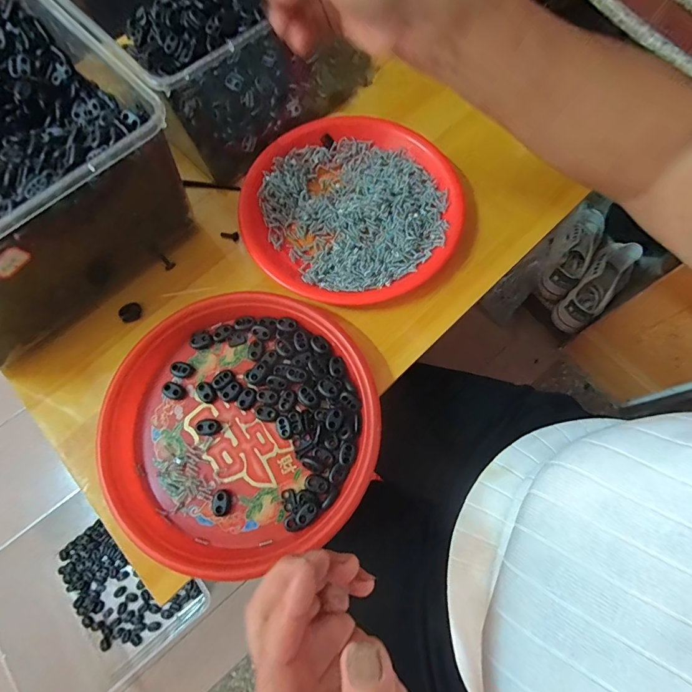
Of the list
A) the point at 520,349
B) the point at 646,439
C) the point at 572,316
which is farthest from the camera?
the point at 520,349

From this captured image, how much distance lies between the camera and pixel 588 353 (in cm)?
83.2

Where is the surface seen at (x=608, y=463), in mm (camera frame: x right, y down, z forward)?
(147, 66, 218)

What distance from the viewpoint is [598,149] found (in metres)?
0.26

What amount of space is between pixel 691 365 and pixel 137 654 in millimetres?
1116

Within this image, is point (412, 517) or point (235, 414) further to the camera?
point (412, 517)

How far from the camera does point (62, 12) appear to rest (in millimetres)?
336

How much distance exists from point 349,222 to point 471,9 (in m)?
0.22

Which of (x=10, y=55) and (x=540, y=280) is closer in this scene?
(x=10, y=55)

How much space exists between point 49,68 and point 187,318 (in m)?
0.29

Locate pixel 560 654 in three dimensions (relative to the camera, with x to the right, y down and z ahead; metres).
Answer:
(0.105, 0.151, 0.191)

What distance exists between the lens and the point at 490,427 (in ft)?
1.61

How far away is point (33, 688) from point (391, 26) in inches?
39.80

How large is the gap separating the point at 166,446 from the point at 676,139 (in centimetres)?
44.1

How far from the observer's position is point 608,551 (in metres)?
0.20

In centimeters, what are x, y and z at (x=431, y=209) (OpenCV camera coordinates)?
(9.1, -14.6, 41.7)

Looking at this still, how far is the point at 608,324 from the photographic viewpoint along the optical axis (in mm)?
732

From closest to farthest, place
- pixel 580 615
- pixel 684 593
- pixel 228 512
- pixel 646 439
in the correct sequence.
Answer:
pixel 684 593 → pixel 580 615 → pixel 646 439 → pixel 228 512

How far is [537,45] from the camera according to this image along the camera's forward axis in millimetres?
218

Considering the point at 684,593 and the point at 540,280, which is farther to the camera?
the point at 540,280

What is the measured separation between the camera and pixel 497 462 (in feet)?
1.19

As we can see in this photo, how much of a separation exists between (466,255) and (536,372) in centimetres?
63.4

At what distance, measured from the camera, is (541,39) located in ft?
0.71
